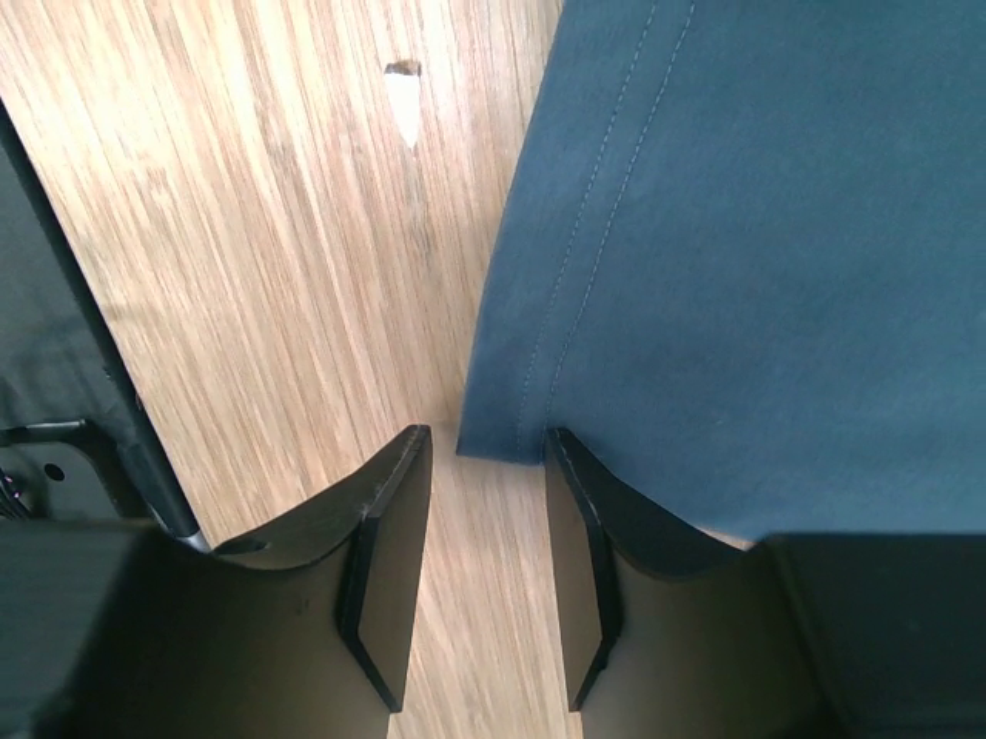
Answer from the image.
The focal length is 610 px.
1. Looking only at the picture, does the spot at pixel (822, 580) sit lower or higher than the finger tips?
lower
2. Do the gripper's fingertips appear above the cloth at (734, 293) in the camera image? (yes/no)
no
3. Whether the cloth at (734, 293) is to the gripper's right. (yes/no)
yes
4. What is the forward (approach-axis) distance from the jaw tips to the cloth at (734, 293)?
around 1.4 centimeters
